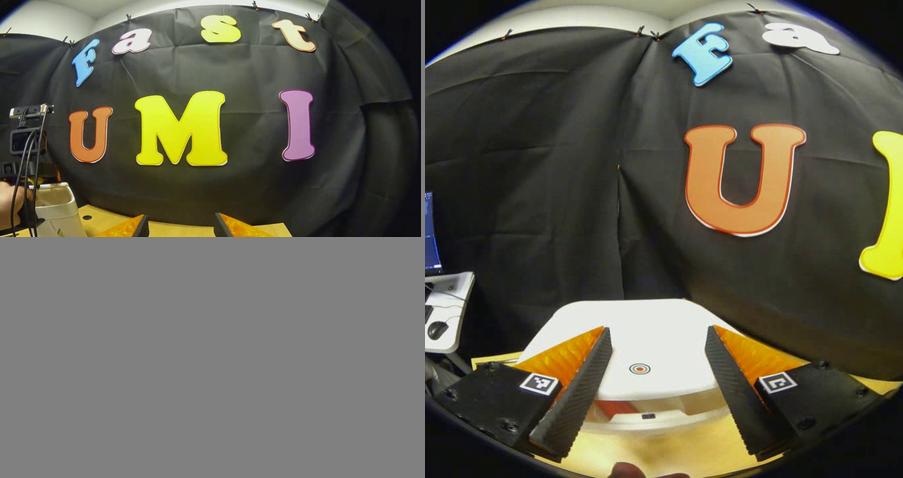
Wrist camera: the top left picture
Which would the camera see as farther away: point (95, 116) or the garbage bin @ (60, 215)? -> point (95, 116)
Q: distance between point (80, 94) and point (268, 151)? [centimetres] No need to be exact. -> 102
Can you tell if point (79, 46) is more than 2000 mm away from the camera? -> no
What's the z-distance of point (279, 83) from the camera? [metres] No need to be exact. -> 0.60
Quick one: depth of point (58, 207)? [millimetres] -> 194
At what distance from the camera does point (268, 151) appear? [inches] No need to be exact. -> 22
